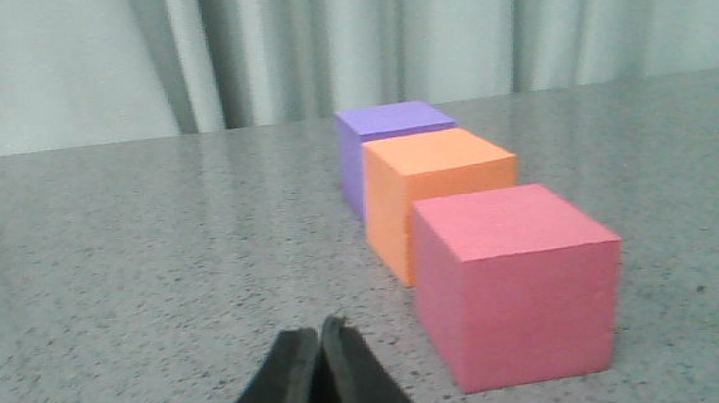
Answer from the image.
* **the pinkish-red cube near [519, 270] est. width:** 8.4 cm
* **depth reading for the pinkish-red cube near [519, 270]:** 22.0 cm
